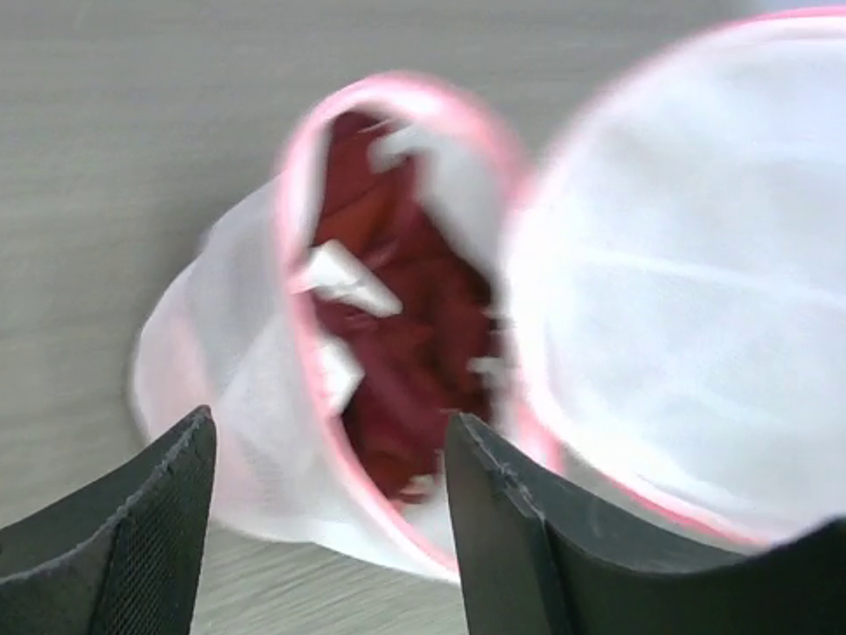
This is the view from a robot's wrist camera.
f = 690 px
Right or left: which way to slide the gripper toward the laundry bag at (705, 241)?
Right
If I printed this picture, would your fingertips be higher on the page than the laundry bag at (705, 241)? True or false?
False
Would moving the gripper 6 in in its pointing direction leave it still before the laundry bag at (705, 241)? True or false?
False
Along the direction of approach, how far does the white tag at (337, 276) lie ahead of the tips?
~11.6 cm
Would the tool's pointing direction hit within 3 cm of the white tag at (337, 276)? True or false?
False
